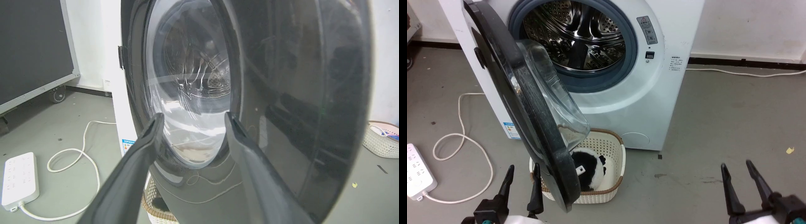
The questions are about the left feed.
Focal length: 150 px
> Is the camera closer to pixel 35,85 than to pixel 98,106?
Yep
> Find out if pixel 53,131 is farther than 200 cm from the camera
Nope
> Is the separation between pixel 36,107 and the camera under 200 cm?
Yep
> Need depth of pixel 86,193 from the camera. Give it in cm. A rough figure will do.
53 cm
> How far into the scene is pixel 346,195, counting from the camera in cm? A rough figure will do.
65 cm
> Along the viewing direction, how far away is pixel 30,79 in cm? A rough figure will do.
76 cm
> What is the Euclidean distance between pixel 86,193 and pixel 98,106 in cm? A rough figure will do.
67 cm
